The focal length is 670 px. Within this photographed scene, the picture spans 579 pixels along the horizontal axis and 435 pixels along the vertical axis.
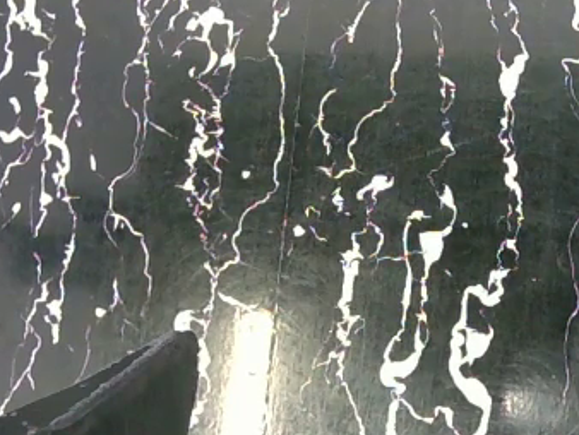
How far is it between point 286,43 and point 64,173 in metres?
0.165

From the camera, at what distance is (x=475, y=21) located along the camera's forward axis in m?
0.394

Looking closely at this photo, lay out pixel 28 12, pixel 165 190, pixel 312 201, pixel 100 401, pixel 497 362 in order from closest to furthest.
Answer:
pixel 100 401 < pixel 497 362 < pixel 312 201 < pixel 165 190 < pixel 28 12

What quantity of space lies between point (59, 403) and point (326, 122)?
32.2 centimetres

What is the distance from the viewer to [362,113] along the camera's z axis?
0.406 meters

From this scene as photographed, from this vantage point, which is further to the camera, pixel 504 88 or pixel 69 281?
pixel 69 281

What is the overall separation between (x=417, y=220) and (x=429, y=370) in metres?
0.088

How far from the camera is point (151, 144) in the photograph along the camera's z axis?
0.442m

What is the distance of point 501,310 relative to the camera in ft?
1.206

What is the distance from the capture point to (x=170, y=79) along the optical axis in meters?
0.444

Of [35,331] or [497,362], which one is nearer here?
[497,362]

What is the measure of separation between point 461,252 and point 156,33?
0.239 m

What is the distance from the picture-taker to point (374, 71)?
408 millimetres

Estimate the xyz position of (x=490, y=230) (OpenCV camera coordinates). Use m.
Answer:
(0.116, 0.007, 0.375)

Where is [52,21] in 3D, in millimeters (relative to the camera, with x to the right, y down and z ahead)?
(-153, -127, 473)

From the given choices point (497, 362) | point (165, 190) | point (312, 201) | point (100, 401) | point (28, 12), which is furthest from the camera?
point (28, 12)

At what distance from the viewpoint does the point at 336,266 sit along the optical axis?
398mm

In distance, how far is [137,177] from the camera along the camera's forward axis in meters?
0.442

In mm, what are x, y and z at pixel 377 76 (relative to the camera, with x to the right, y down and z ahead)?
(54, -85, 407)

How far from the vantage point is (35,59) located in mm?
473

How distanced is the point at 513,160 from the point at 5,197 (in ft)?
1.061

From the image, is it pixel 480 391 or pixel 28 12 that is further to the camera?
pixel 28 12
